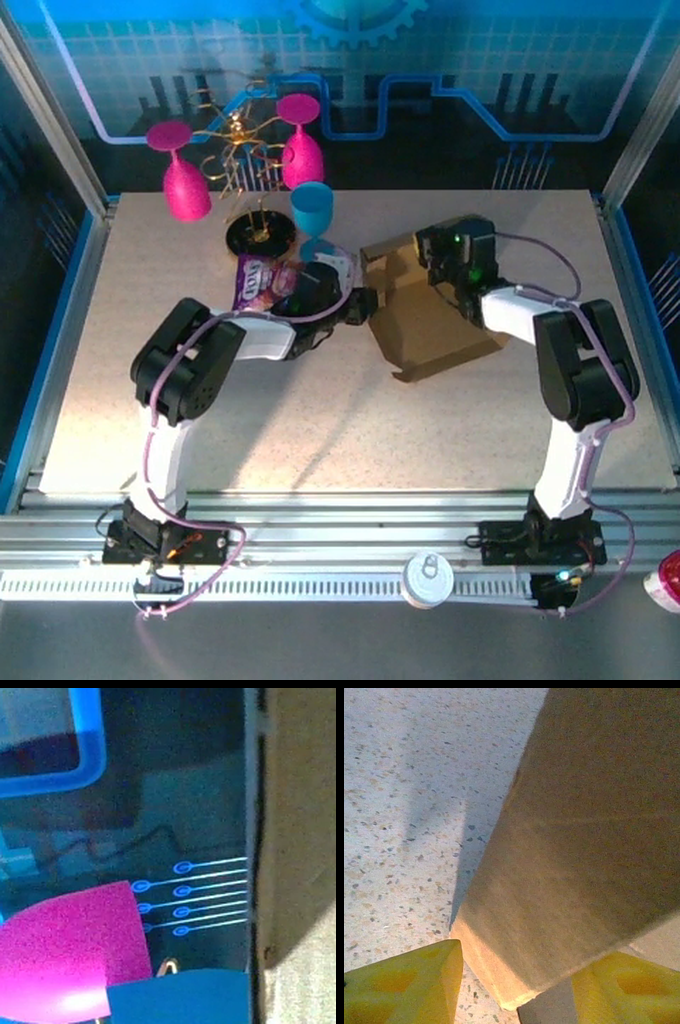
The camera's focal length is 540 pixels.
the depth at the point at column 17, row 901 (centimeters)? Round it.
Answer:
48
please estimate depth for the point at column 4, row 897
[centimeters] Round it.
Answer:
47
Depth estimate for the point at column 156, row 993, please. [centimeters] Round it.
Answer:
27
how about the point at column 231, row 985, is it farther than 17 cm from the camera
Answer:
yes
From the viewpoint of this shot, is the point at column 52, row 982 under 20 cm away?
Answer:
no
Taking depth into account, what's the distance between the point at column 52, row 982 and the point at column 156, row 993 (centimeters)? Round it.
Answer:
8
